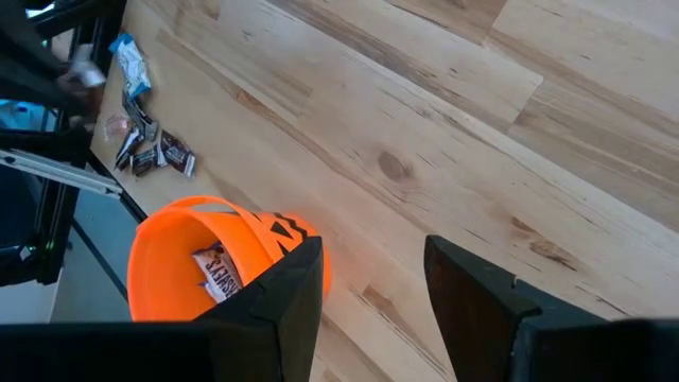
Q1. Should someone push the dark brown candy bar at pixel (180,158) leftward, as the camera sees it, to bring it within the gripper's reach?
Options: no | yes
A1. no

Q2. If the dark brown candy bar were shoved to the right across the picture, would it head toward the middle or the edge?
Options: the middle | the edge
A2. the middle

